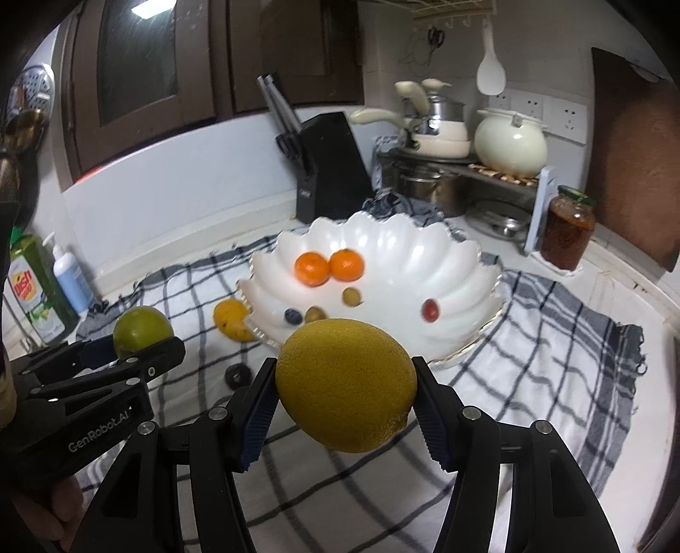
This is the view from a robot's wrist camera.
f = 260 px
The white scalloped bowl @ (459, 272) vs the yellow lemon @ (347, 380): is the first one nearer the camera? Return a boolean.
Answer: False
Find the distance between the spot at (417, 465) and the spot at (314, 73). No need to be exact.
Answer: Around 767 mm, point to point.
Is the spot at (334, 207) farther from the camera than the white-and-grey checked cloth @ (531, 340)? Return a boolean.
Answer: True
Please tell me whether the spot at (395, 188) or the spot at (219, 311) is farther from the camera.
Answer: The spot at (395, 188), it's more distant.
